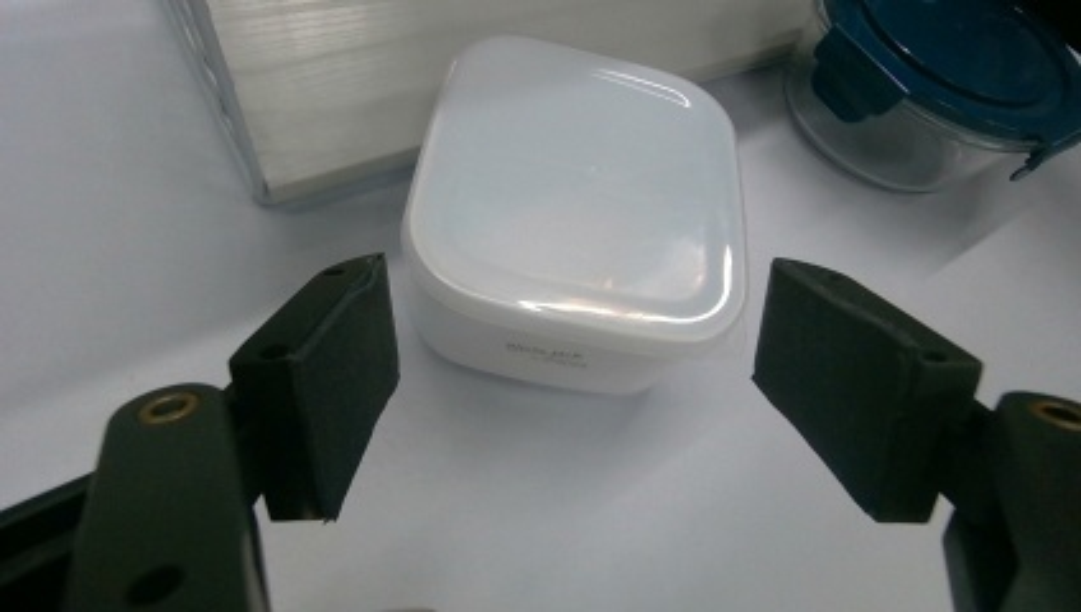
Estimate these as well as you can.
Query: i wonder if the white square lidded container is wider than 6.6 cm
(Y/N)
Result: Y.
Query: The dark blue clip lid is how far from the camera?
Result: 26.3 cm.
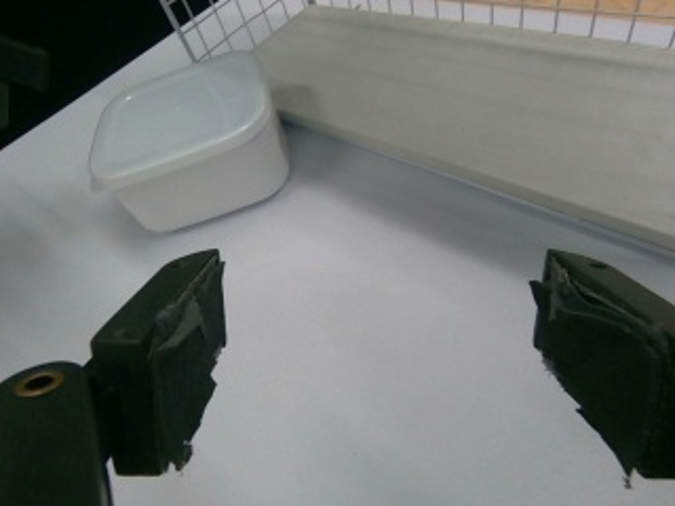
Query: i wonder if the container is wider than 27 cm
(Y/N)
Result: N.
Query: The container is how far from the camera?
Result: 27.7 cm.
